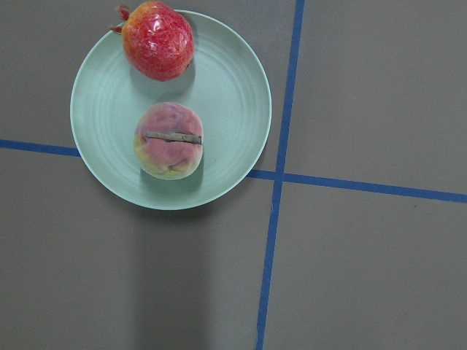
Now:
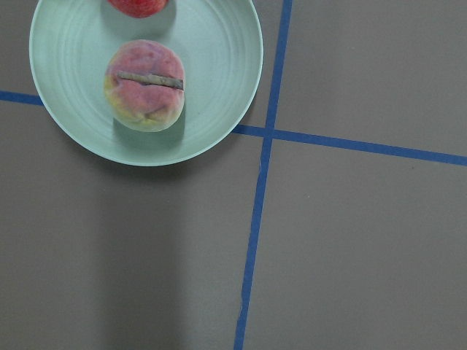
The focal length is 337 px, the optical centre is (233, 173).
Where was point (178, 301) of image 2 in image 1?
[198, 333]
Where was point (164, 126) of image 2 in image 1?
[185, 175]
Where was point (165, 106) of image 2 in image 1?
[186, 159]
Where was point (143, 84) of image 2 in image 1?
[167, 141]
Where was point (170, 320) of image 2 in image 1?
out of view
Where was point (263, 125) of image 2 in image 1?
[273, 170]
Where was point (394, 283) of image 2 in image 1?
[403, 317]
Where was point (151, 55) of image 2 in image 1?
[174, 116]
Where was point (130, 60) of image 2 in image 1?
[156, 121]
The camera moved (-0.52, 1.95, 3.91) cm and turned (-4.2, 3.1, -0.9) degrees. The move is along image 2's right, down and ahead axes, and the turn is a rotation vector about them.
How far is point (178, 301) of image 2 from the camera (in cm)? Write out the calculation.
Match in image 1: (198, 333)
Lens distortion: small
Corrected for the turn = (198, 333) rotated by (4.2, -3.1, 0.9) degrees = (179, 304)
Shift in y = 304 - 301 = 3 px, too small to triangulate
Estimated depth ~ 37.4 cm
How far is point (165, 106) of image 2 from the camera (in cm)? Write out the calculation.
Match in image 1: (186, 159)
Lens distortion: small
Corrected for the turn = (186, 159) rotated by (4.2, -3.1, 0.9) degrees = (167, 133)
Shift in y = 133 - 106 = 27 px
Pixels from centre = 133 - 173 = -40 px
Depth = (focal length * move down - pixels from centre * move ahead) / shift = (337 * 1.95 - (-40) * 3.91) / 27 = (657.15 - (-156.4)) / 27 = 813.55 / 27 = 30.1 cm
